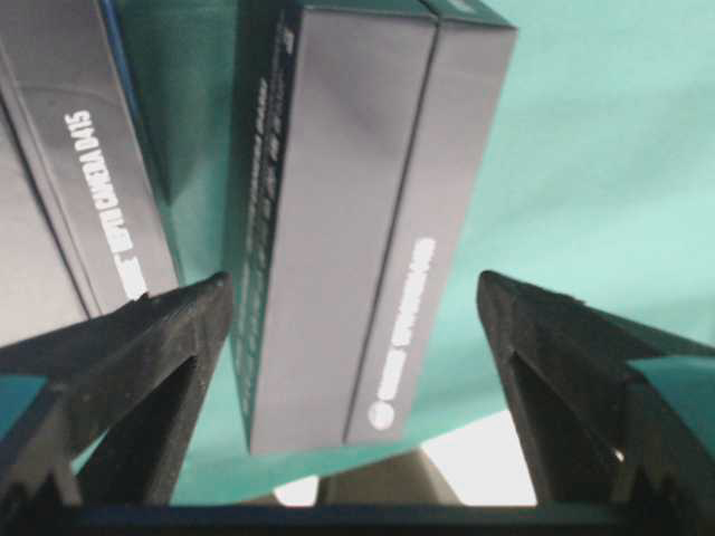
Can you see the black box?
yes
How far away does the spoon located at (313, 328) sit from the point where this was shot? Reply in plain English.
I can't find the spoon in this picture.
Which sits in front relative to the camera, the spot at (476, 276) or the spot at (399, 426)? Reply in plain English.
The spot at (399, 426) sits closer.
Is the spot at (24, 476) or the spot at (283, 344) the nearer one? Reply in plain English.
Closer: the spot at (24, 476)
